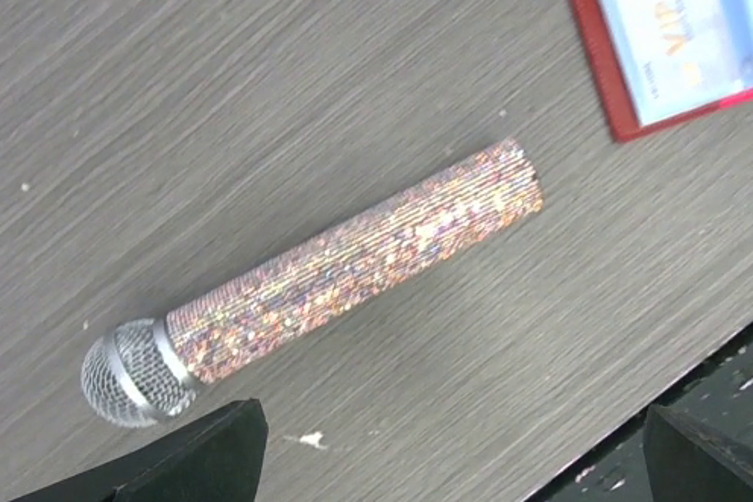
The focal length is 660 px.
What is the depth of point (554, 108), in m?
0.341
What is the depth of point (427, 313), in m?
0.346
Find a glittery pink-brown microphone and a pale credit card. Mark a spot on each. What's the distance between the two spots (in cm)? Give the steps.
Glittery pink-brown microphone: pixel (158, 358), depth: about 29.1 cm
Pale credit card: pixel (717, 29), depth: about 33.6 cm
Offset across the image: about 31.6 cm
Depth offset = 33.6 - 29.1 = 4.5 cm
Straight-line distance = sqrt(offset across the image^2 + depth offset^2) = sqrt(31.6^2 + 4.5^2) = 31.9 cm
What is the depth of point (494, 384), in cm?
35.4
